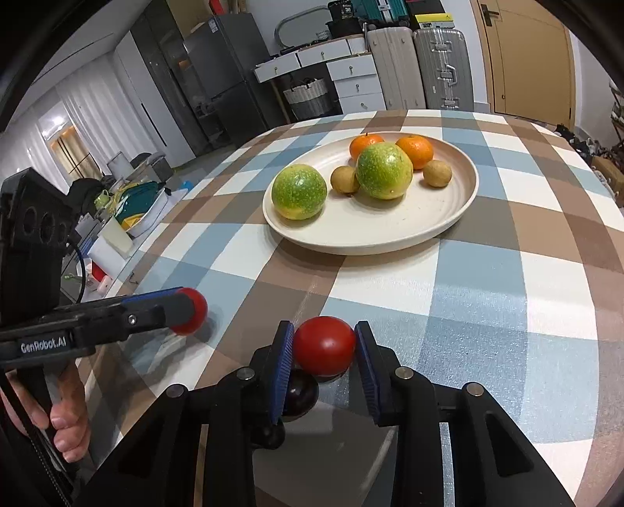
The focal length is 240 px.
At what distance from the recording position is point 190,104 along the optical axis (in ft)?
6.236

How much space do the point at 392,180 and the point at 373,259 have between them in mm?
63

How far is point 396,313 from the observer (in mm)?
136

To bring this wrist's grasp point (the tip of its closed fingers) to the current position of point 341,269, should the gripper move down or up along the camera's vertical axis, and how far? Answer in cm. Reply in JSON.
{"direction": "up", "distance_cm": 3.7}

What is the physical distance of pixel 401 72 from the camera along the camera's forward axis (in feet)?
3.746

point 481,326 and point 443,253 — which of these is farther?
point 443,253

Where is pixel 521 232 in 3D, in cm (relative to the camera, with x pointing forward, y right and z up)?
(14.0, 15.7, 3.0)

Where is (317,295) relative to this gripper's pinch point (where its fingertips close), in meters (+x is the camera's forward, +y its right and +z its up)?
(0.032, -0.005, 0.019)

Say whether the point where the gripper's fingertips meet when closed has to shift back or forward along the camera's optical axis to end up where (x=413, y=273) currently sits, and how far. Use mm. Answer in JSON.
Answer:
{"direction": "forward", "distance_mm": 21}

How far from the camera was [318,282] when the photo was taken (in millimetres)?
169

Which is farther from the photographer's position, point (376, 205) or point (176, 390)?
point (376, 205)

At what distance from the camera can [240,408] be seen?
0.062 meters

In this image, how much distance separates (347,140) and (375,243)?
191 millimetres

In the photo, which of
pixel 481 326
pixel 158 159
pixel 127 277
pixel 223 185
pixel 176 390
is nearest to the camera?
pixel 176 390

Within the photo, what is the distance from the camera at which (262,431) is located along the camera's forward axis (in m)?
0.092

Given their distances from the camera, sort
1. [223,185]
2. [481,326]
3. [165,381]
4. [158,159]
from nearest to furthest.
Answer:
[481,326] < [165,381] < [223,185] < [158,159]

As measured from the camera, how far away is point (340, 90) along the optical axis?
1.423 m

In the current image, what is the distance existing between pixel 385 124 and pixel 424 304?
34.6 centimetres

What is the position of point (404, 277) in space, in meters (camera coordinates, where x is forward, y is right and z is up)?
(0.151, 0.053, -0.004)

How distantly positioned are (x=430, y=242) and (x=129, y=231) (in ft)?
2.799

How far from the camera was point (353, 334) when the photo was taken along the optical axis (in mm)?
114

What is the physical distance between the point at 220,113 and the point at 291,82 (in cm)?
77.6

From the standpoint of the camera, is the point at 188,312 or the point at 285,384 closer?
the point at 285,384

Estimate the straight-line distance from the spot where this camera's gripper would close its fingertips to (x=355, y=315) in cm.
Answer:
2.5

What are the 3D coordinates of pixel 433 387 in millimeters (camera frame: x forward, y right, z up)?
(69, 38, -40)

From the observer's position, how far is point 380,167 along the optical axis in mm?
167

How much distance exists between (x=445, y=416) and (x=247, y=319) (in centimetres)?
14.1
